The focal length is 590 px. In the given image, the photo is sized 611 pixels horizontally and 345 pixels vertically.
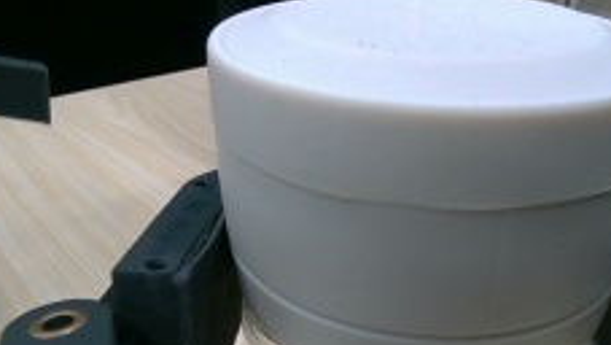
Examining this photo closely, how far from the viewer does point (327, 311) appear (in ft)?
0.209

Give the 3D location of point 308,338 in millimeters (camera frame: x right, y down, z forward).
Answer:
(0, 19, 67)

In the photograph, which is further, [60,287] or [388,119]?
[60,287]

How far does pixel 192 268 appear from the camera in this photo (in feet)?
0.239

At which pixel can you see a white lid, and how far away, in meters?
(437, 198), 0.054 meters

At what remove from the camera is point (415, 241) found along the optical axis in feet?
0.183

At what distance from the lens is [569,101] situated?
0.052 metres

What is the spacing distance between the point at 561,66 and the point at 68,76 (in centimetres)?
144.3

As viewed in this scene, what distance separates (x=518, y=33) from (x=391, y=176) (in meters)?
0.029

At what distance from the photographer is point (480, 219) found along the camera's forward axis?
5.4cm

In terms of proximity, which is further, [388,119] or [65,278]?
[65,278]

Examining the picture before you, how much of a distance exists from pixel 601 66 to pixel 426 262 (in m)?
0.028

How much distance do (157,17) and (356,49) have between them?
4.817 ft

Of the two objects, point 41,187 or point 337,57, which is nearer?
point 337,57

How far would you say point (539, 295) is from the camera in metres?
0.060

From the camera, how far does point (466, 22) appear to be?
0.241 feet

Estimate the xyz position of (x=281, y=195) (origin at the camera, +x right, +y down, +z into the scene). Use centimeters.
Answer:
(-0.2, 0.2, 6.1)

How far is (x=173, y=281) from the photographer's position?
0.232 ft
